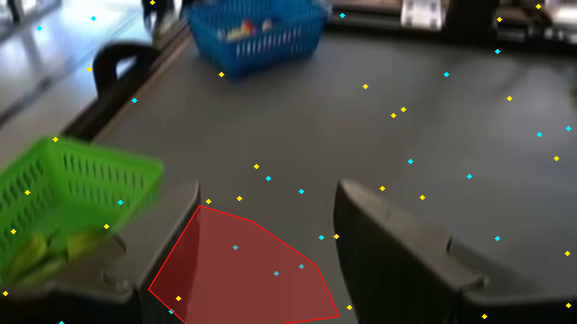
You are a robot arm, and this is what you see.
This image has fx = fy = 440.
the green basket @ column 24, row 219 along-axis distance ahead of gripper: 19.1 cm
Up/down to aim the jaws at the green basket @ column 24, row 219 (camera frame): Down
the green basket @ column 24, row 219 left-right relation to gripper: Left
